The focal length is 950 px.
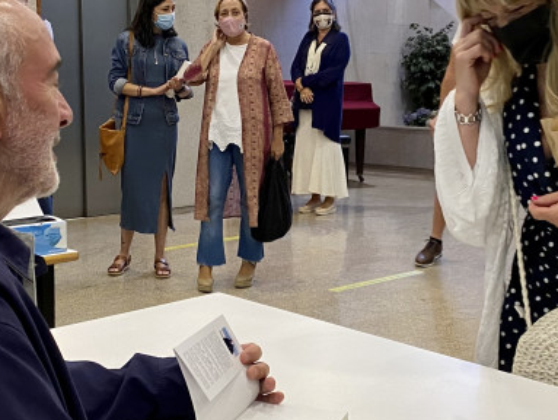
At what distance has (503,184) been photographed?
6.58ft

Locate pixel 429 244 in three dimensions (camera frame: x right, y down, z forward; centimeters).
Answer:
(101, 23, 644)

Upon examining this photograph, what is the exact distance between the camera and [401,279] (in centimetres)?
596

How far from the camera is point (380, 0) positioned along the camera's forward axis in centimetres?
1366

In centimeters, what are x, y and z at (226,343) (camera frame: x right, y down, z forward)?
(-8, 21, 151)

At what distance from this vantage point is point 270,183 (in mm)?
5519

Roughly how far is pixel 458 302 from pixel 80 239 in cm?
323

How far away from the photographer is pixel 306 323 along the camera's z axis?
2056mm

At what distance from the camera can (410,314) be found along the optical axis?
512 centimetres

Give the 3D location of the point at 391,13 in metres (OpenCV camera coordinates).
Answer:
(1.61, -2.82, 13.67)

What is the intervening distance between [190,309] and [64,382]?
1134mm

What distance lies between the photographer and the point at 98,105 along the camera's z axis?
8454mm

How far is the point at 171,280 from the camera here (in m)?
5.84

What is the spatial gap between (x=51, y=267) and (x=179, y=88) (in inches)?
112

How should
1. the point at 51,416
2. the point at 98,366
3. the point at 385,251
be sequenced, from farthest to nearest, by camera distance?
the point at 385,251 > the point at 98,366 > the point at 51,416

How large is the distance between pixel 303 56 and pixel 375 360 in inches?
276

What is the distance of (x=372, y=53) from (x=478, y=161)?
11863mm

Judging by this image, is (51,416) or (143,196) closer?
(51,416)

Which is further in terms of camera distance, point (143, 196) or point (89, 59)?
point (89, 59)

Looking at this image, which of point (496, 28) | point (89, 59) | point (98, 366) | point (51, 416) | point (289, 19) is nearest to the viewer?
point (51, 416)

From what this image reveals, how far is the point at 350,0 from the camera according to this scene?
535 inches

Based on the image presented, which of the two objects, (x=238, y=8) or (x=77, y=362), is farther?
(x=238, y=8)

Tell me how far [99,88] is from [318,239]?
2568 millimetres
